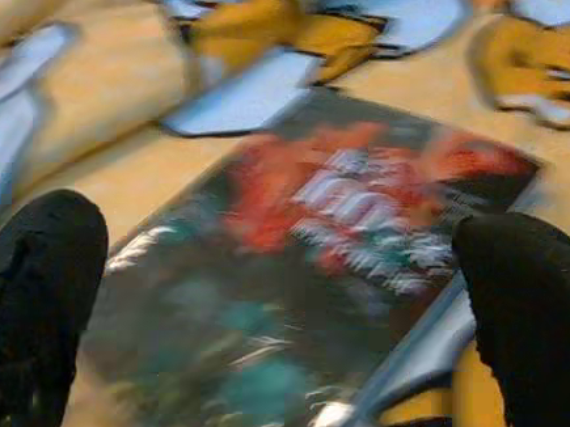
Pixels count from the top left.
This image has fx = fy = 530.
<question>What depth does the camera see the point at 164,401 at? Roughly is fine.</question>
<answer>0.22 m or so.</answer>
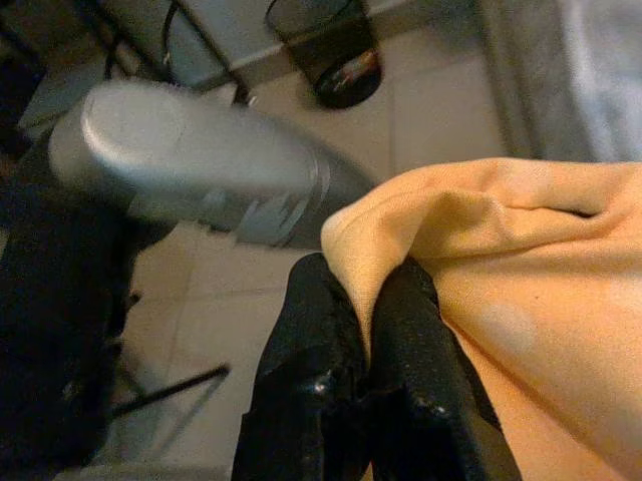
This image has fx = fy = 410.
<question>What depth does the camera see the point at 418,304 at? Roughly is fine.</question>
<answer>0.07 m or so.</answer>
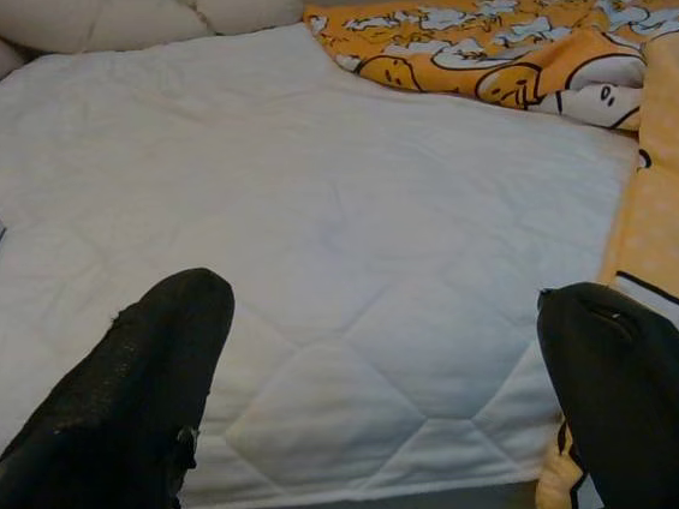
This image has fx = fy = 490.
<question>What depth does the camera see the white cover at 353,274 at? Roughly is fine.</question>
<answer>0.44 m or so.</answer>
